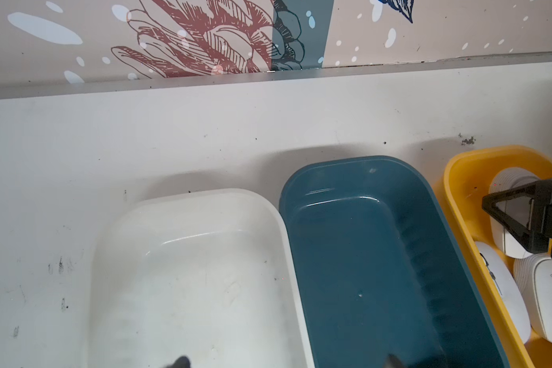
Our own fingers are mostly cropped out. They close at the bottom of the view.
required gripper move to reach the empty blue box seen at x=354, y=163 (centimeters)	7.4 right, 0.8 up, 21.2 forward
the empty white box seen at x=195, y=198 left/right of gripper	left
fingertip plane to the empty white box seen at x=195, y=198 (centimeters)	16.3
